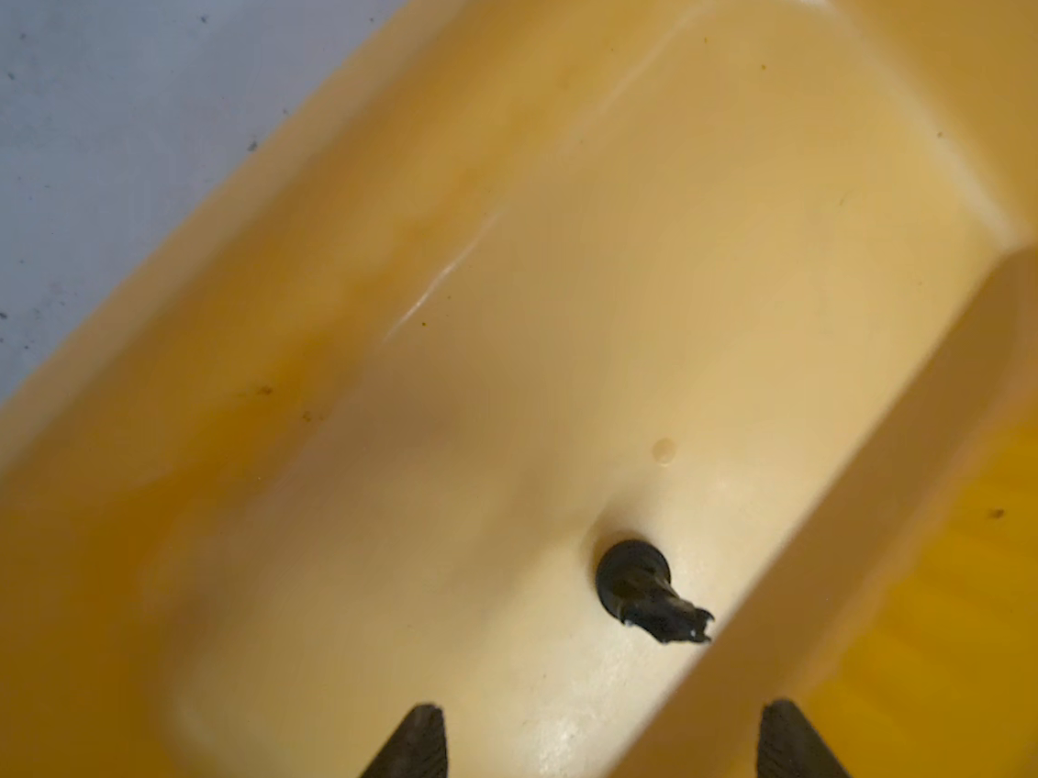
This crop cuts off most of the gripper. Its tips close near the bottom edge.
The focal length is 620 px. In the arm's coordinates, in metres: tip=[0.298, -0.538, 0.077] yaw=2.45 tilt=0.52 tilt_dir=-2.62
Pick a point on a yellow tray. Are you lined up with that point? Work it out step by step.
Yellow tray: pixel (814, 229)
Where the gripper would land: (555, 625)
Gap right in the picture ≈ 0.066 m
Gap up in the picture ≈ 0.091 m
Picture right, in the arm's axes = (cos(yaw), sin(yaw)) = (cos(2.45), sin(2.45)) = (-0.770, 0.638)
Picture up, in the arm's axes = (-sin(yaw), cos(yaw)) = (-0.638, -0.770)
Move = gap right × picture right + gap up × picture up = 0.066 × (-0.770, 0.638) + 0.091 × (-0.638, -0.770) = (-0.109, -0.028) m
Goal = tip + move = (0.298, -0.538) + (-0.109, -0.028) = (0.189, -0.566) m
Length of the move = √((-0.109)² + (-0.028)²) = 0.113 m
Lined up (within 0.02 m)? 0.113 ≥ 0.02, so no
